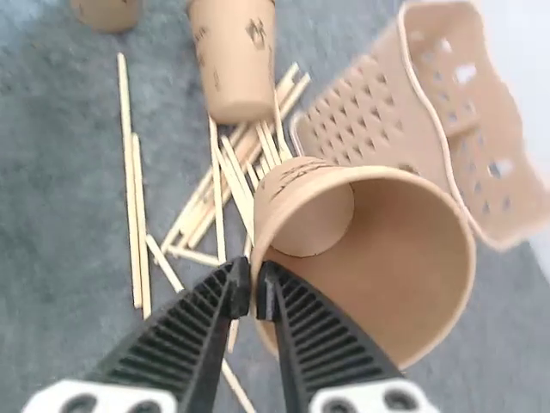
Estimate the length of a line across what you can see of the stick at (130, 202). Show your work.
True size ≈ 19.8 cm
Edge pixels: (121, 53), (138, 307)
Apparent size = √((138 − 121)² + (307 − 53)²) = 255 px
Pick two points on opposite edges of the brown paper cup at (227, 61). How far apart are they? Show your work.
True size ≈ 5.7 cm
Edge pixels: (198, 61), (272, 61)
Apparent size = 272 − 198 = 74 px
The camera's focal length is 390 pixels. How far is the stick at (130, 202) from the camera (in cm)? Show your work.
Depth = focal length × true size / apparent size = 390 × 19.8 / 255 = 30.3 cm
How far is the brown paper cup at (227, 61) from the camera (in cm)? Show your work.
Depth = focal length × true size / apparent size = 390 × 5.7 / 74 = 30.0 cm
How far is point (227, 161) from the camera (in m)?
0.325
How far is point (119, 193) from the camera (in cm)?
29.3
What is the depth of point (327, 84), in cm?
39.0
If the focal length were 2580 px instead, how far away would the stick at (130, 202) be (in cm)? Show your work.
Depth = focal length × true size / apparent size = 2580 × 19.8 / 255 = 200.3 cm
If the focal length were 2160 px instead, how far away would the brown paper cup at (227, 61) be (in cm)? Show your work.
Depth = focal length × true size / apparent size = 2160 × 5.7 / 74 = 166.4 cm
